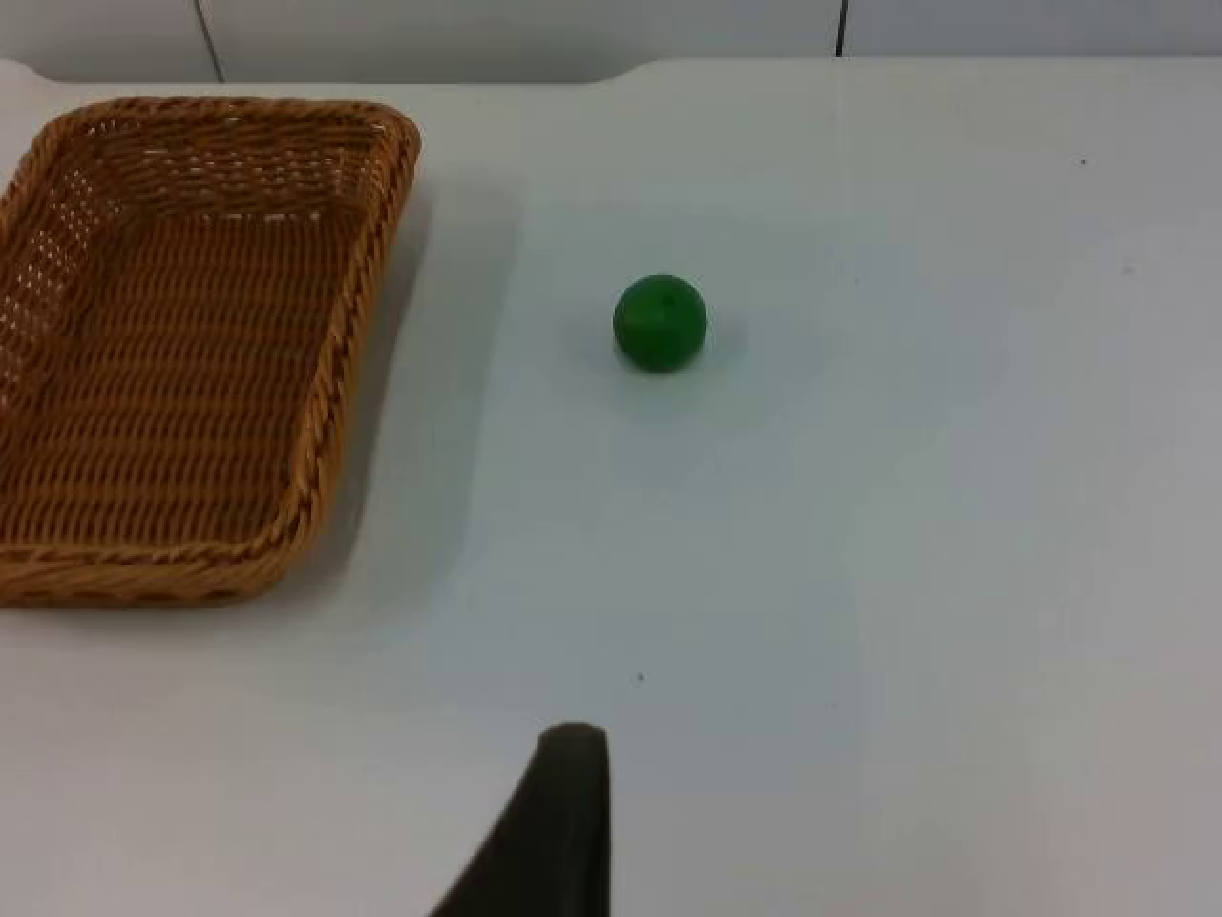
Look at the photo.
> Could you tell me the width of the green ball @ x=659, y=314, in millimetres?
Somewhere near 44 millimetres.
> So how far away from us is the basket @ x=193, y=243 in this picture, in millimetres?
Close to 606 millimetres.
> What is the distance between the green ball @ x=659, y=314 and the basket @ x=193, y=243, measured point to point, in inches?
It's about 10.0 inches.
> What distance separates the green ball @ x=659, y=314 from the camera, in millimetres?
Maybe 531 millimetres.
